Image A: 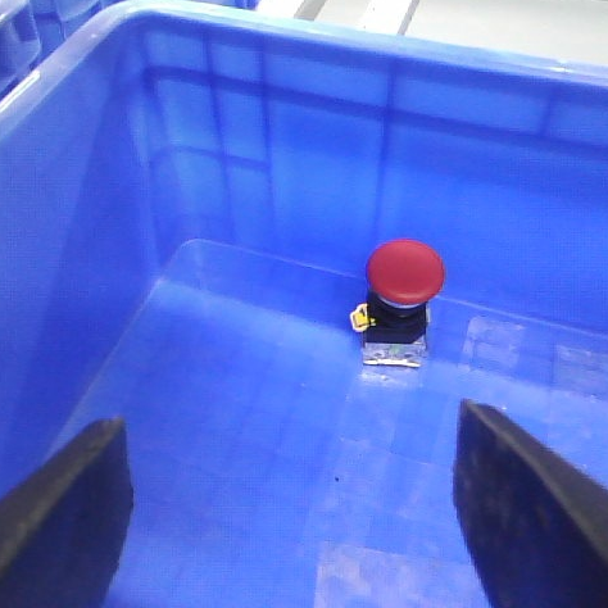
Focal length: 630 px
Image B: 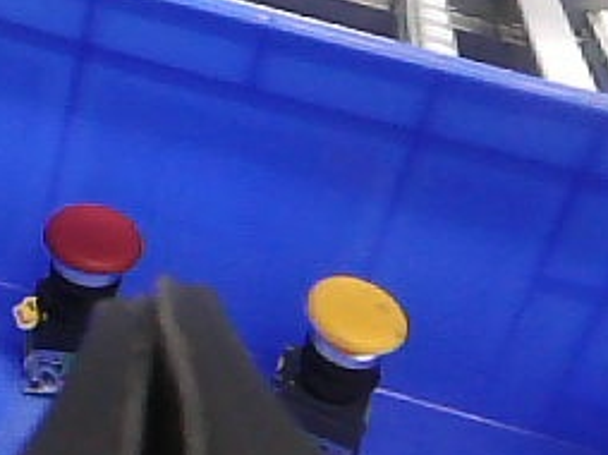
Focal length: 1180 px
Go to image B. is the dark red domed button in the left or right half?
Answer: Left
